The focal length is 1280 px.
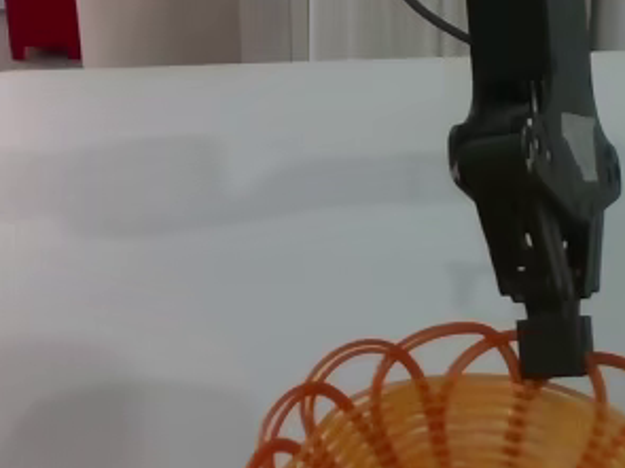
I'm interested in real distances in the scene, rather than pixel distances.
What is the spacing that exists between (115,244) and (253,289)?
7.8 cm

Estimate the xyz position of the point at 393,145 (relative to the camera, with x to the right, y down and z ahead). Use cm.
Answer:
(4.3, -4.8, 69.6)

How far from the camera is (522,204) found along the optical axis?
0.357 m

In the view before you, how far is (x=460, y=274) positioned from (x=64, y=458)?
0.193 metres

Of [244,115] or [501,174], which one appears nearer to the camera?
[501,174]

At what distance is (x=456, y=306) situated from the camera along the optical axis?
52.2 cm

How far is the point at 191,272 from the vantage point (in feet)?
1.822

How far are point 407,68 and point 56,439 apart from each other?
17.44 inches

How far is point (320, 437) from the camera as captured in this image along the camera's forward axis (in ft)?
1.226

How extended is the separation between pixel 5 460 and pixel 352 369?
0.121 metres

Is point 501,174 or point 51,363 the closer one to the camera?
point 501,174

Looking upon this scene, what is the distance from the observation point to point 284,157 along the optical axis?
2.225ft

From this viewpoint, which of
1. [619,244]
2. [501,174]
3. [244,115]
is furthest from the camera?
[244,115]

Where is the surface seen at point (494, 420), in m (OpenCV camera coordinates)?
(0.054, 0.056, 0.377)

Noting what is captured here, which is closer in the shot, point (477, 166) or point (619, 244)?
point (477, 166)

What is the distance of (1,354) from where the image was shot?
496 mm

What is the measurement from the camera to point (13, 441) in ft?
1.451

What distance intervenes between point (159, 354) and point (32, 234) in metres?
0.131

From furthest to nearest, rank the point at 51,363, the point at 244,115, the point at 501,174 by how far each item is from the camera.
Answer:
the point at 244,115
the point at 51,363
the point at 501,174

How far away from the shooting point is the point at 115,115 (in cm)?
74.6

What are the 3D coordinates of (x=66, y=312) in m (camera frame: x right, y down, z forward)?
(-0.097, 0.031, 0.525)

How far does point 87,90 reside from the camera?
787 millimetres

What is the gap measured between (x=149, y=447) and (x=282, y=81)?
0.404m
